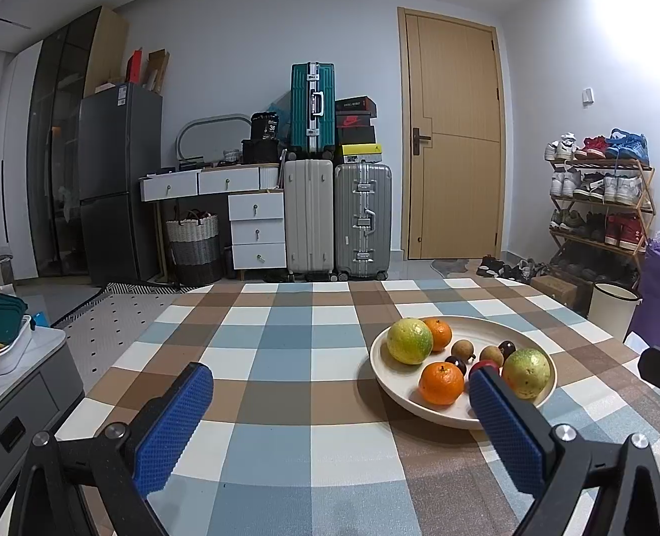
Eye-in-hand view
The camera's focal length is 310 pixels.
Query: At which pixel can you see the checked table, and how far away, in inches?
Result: (289, 342), 17.3 inches
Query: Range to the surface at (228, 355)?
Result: Around 15.4 inches.
